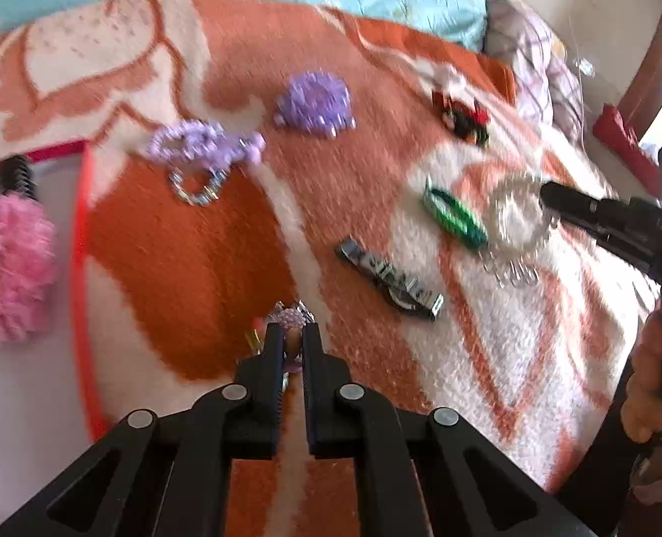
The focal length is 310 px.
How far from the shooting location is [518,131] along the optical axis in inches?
17.89

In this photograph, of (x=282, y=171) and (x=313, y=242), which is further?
(x=282, y=171)

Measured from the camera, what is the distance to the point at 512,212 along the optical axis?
30.7 cm

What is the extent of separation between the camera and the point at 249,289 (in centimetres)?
20.1

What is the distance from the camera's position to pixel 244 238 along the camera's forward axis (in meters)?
0.218

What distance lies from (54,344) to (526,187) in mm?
311

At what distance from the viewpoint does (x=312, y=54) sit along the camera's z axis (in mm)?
343

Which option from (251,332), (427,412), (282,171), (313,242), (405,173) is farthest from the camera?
(405,173)

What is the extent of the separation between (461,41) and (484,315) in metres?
0.701

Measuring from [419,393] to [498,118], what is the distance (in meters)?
0.505

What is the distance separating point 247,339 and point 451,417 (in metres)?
0.142

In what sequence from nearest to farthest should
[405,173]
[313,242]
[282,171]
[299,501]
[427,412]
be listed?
[299,501]
[427,412]
[313,242]
[282,171]
[405,173]

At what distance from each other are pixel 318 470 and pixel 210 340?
0.102 meters

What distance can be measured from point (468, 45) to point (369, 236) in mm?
696

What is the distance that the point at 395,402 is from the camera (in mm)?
165

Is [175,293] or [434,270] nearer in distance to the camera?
[175,293]

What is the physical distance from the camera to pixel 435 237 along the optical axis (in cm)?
24.7

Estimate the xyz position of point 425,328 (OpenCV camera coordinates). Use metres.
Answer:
(0.064, 0.040, 0.196)

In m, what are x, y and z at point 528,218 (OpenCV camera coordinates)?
(0.241, -0.055, 0.311)

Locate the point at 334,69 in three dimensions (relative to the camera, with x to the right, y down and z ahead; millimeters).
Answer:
(12, -256, 338)

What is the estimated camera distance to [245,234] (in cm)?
22.0

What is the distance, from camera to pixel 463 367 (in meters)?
0.182

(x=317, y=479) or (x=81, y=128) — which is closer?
(x=317, y=479)
